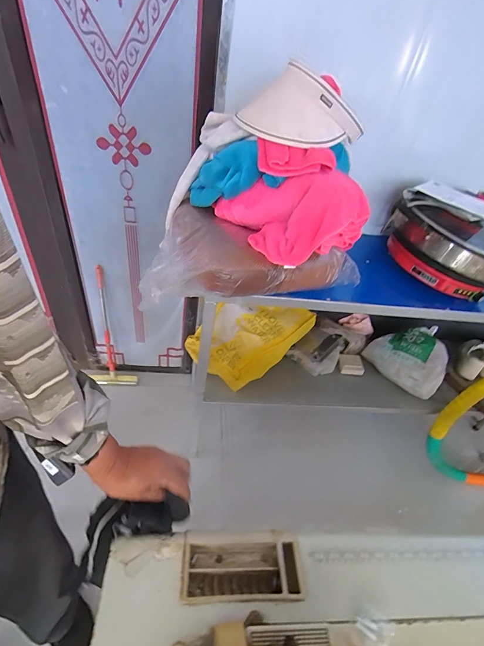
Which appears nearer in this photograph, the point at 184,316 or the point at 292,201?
the point at 292,201

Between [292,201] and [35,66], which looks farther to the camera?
[35,66]

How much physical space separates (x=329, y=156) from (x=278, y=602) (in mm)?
772

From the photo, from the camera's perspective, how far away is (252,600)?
455 millimetres

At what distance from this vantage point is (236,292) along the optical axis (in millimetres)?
760

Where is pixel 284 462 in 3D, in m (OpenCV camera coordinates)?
(0.194, 0.644, 1.490)

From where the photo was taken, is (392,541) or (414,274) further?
(414,274)

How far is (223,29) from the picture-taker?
32.97 inches

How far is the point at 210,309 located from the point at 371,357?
815mm

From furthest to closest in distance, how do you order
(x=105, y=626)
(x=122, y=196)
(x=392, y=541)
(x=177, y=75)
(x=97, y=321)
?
1. (x=97, y=321)
2. (x=122, y=196)
3. (x=177, y=75)
4. (x=392, y=541)
5. (x=105, y=626)

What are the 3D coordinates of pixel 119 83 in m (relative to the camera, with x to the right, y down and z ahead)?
(-0.337, -0.655, 0.946)

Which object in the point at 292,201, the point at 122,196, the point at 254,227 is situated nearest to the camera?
the point at 292,201

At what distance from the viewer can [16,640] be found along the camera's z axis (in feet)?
2.867

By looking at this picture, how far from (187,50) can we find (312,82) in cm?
42.3

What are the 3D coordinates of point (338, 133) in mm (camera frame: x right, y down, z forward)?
(212, -416, 762)

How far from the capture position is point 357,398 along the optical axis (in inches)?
49.80

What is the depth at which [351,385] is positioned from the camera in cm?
129.9

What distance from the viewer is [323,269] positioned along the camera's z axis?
811 mm

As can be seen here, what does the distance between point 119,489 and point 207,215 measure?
64.7 cm

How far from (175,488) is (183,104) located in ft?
3.248

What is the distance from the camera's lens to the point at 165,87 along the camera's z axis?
96.0 cm

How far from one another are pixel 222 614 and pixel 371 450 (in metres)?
1.169

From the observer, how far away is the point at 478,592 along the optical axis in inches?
19.90
